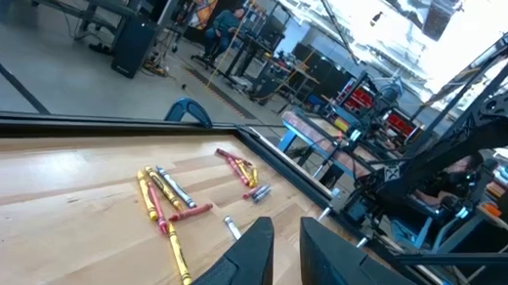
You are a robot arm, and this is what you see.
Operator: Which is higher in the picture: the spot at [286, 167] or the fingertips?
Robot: The spot at [286, 167] is higher in the picture.
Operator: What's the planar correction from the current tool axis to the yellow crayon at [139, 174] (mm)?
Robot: Shift 174 mm left and 85 mm down.
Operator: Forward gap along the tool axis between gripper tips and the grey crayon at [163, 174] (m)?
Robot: 0.335 m in the pointing direction.
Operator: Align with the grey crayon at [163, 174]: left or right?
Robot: It's left for the grey crayon at [163, 174].
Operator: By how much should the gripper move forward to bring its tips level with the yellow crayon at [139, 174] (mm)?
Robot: Close to 305 mm.
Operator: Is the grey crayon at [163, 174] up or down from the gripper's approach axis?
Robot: Move down.
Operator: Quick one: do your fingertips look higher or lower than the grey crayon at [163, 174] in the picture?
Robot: The fingertips are lower in the picture.
